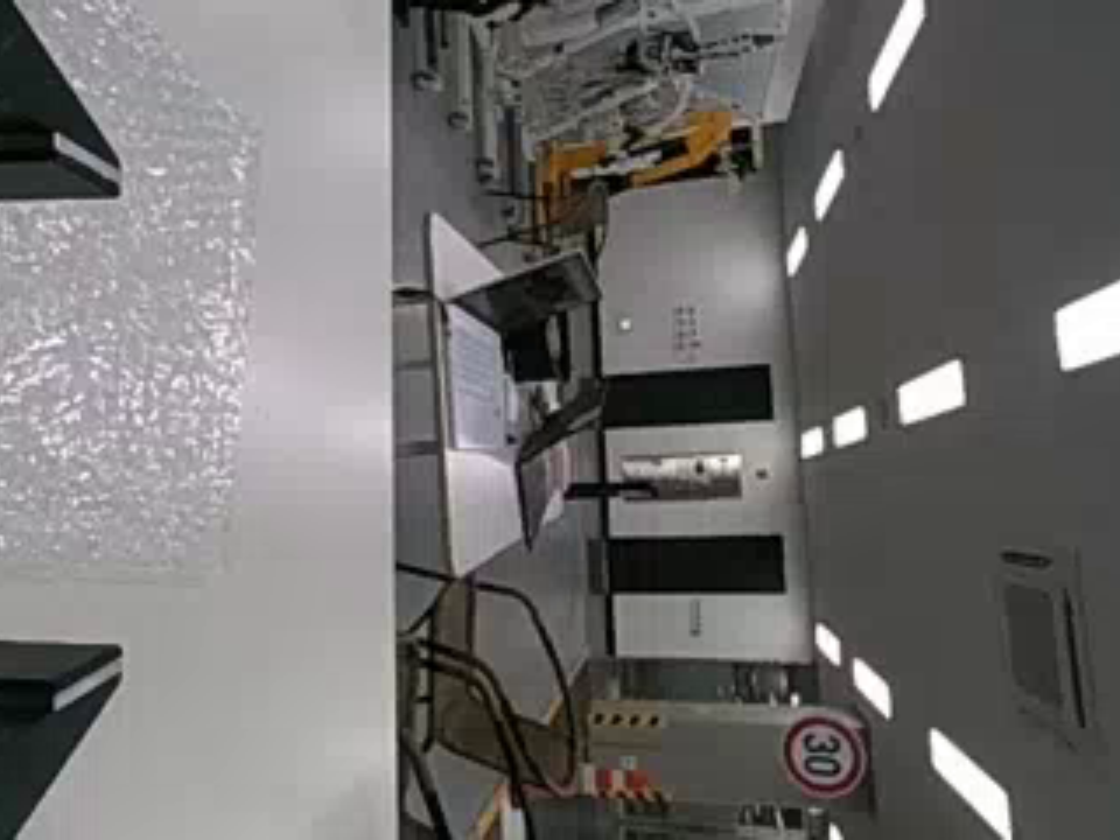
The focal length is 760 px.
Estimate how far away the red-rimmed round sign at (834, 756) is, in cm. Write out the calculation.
Physical span ≈ 43.1 cm
Edges: (785, 756), (866, 756)
Span in pixels = 866 - 785 = 81 px
Depth = focal length * physical span / span in pixels = 760 * 43.1 / 81 = 404.4 cm
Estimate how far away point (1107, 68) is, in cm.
284.3
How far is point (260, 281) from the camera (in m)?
0.474
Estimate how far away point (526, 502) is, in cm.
173.5
